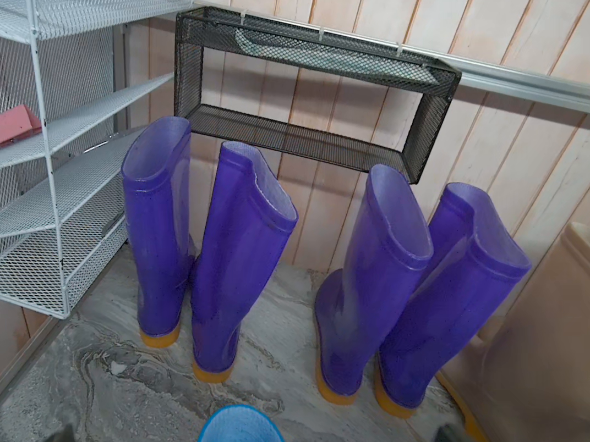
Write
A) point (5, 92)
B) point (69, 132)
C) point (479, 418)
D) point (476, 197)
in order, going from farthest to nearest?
point (479, 418) > point (476, 197) > point (5, 92) > point (69, 132)

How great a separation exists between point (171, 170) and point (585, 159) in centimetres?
61.9

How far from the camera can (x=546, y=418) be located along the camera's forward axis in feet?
1.376

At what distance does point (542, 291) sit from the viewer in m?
0.437

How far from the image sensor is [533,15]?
0.535 metres

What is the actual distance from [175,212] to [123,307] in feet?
0.758

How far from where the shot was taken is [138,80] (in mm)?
594

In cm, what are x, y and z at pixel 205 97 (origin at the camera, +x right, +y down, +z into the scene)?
(-15.2, -19.1, 60.8)

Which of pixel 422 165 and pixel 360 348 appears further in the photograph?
pixel 422 165

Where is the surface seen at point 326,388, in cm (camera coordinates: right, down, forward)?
(3.9, 20.9, 49.2)

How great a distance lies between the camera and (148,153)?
374 mm

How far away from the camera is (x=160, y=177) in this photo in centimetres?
35.5

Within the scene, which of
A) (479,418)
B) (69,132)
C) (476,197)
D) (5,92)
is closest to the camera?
(69,132)

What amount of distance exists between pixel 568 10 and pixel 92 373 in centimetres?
75.9

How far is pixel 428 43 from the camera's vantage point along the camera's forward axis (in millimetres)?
554

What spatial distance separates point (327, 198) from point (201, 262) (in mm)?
293

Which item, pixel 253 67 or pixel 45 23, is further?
pixel 253 67

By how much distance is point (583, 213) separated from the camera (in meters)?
0.661

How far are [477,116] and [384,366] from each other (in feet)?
1.246

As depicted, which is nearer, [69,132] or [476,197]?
[69,132]

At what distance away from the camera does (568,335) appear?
39.7cm

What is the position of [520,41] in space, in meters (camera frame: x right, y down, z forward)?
(0.303, -0.229, 0.550)

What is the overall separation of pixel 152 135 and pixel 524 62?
517 millimetres
